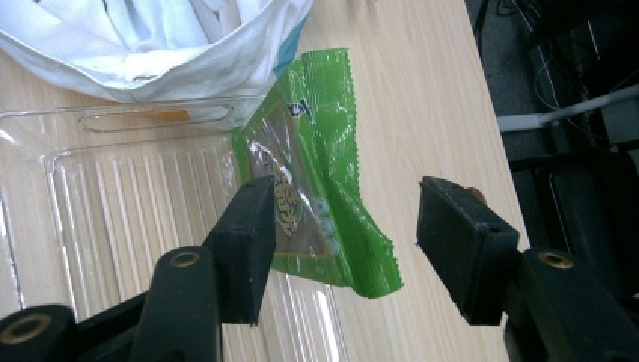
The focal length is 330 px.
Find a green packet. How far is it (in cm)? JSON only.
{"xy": [294, 144], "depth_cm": 16.0}
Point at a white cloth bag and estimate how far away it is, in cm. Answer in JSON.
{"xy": [231, 42], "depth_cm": 17.8}
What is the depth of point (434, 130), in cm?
37.4
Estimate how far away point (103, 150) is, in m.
0.236
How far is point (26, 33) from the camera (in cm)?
21.0
